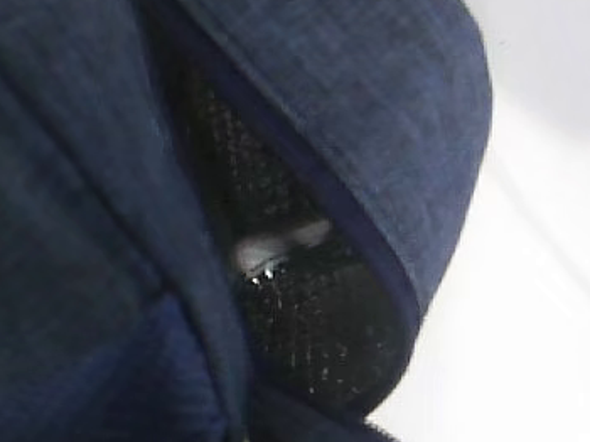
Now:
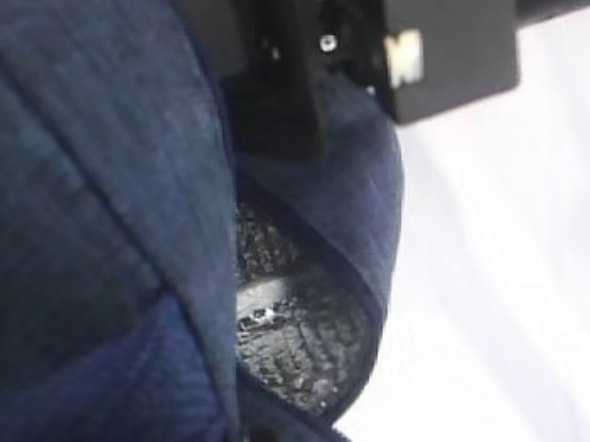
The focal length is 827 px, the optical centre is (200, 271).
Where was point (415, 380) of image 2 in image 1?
[563, 237]
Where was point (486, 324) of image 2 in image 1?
out of view
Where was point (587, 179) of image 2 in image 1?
out of view
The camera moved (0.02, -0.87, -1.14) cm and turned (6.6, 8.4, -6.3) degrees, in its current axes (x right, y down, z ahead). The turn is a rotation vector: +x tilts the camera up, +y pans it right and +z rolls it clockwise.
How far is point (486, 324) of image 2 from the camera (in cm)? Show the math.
Same point in image 1: out of view, so can't triangulate
Depth ≈ 43.7 cm
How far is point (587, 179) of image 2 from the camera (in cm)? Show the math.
Same point in image 1: out of view, so can't triangulate
Depth ≈ 53.0 cm
